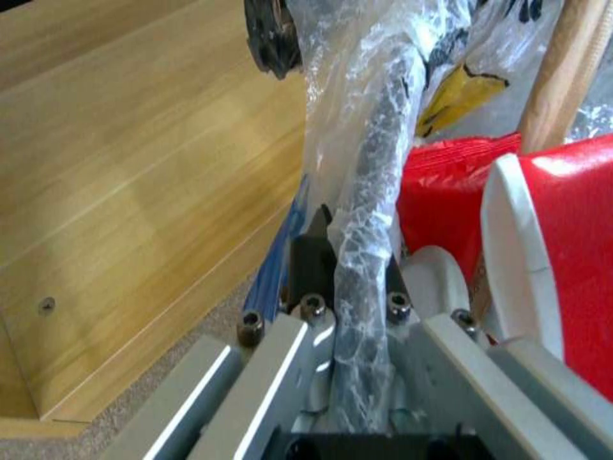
Which is closer: the spot at pixel (228, 119), the spot at pixel (567, 383)? the spot at pixel (567, 383)
I want the depth gap: how far behind the spot at pixel (120, 232) is the spot at pixel (256, 76)? 9.8 centimeters
What distance separates the spot at pixel (391, 204) from the camera? 10.9 centimeters
For the log: distance between the spot at pixel (567, 383) and the spot at pixel (256, 76)? 41.7 centimeters
Estimate the camera's range to the spot at pixel (169, 436). 6.3 centimeters
How far off is the spot at pixel (31, 209) from whoever took this picture? 31.9 centimeters
What's the 3D distance the spot at pixel (228, 119) to the spot at pixel (169, 436)? 36.3 centimeters
